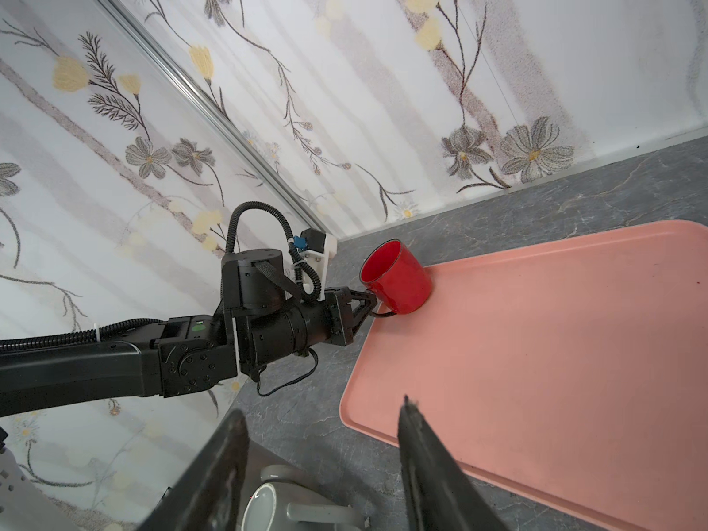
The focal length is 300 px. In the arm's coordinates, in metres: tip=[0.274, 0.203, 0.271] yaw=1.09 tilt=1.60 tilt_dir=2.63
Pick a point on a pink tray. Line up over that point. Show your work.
Pink tray: pixel (561, 360)
Going straight down, the gripper lands: below the image
Offset right in the image ≈ 0.093 m
Offset up in the image ≈ 0.161 m
Image right, in the arm's axes = (cos(yaw), sin(yaw)) = (cos(1.09), sin(1.09)) = (0.462, 0.887)
Image up, in the arm's axes = (-sin(yaw), cos(yaw)) = (-0.887, 0.462)
Move = offset right × image right + offset up × image up = 0.093 × (0.462, 0.887) + 0.161 × (-0.887, 0.462) = (-0.100, 0.157) m
New position = tip + move = (0.274, 0.203) + (-0.100, 0.157) = (0.174, 0.360) m
Length of the move = √((-0.100)² + 0.157²) = 0.186 m
Lined up already (within 0.02 m)? 0.186 ≥ 0.02, so no
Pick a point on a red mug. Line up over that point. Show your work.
Red mug: pixel (393, 275)
Going straight down, the gripper lands: below the image
Offset right in the image ≈ 0.000 m
Offset up in the image ≈ 0.334 m
Image right, in the arm's axes = (cos(yaw), sin(yaw)) = (cos(1.09), sin(1.09)) = (0.462, 0.887)
Image up, in the arm's axes = (-sin(yaw), cos(yaw)) = (-0.887, 0.462)
Move = offset right × image right + offset up × image up = 0.000 × (0.462, 0.887) + 0.334 × (-0.887, 0.462) = (-0.296, 0.154) m
New position = tip + move = (0.274, 0.203) + (-0.296, 0.154) = (-0.022, 0.357) m
Length of the move = √((-0.296)² + 0.154²) = 0.334 m
Lined up already (within 0.02 m)? 0.334 ≥ 0.02, so no
